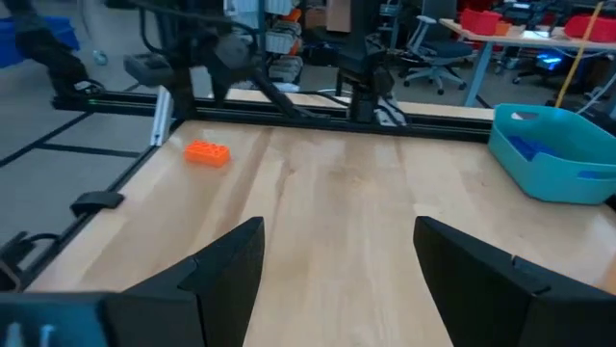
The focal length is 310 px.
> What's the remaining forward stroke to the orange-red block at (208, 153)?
About 36.9 cm
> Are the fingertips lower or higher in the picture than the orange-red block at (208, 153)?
Lower
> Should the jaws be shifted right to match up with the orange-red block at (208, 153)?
No
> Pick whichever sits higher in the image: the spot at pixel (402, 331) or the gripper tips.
The gripper tips
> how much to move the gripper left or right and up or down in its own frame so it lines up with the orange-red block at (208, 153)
Left by 17.0 cm, then down by 8.4 cm
